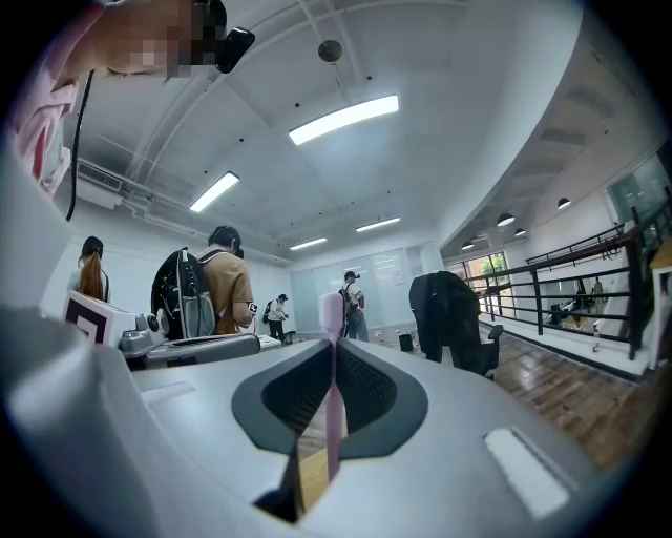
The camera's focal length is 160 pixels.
Checking the spot at (398, 297) against the spot at (329, 232), the farther from the camera turns out to be the spot at (329, 232).
The spot at (243, 228) sits 3.86 m from the camera.
Between the spot at (368, 148) and the spot at (457, 354), the more distant from the lens is the spot at (368, 148).
From the lens, the spot at (375, 253) is about 4.93 m away.
